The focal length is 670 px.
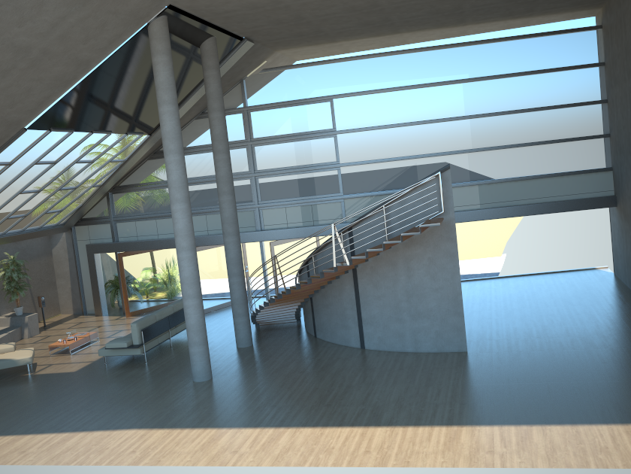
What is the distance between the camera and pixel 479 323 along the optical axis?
48.8 ft

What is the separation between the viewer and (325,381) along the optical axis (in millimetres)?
12113

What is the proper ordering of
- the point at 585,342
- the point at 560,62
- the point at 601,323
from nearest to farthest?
the point at 585,342 → the point at 601,323 → the point at 560,62

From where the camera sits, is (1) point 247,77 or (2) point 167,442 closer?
(2) point 167,442

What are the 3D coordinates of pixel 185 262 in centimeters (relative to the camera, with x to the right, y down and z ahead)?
(-246, 48, 1270)

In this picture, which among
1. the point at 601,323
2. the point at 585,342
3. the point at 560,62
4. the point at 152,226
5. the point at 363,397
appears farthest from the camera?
the point at 152,226

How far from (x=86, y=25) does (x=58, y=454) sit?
686 cm

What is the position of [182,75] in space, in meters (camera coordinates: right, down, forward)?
(-3.10, -3.77, 15.53)

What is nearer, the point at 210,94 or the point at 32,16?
the point at 32,16

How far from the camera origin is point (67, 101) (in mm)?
13210

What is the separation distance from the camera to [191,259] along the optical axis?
12.7 m

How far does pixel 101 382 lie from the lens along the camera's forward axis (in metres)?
13.7

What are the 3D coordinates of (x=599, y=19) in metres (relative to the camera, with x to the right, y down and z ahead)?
(7.53, -5.77, 17.50)

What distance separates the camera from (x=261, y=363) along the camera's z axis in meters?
13.7

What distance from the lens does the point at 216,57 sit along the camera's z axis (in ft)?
48.0

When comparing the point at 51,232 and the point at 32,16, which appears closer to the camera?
the point at 32,16

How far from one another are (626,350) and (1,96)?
11890mm

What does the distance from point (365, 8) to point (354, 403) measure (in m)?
8.34

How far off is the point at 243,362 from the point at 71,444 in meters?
4.23

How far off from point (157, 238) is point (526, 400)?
1290cm

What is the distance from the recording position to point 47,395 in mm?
13189

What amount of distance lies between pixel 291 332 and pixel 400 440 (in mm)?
7076

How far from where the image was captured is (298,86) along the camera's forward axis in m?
18.2
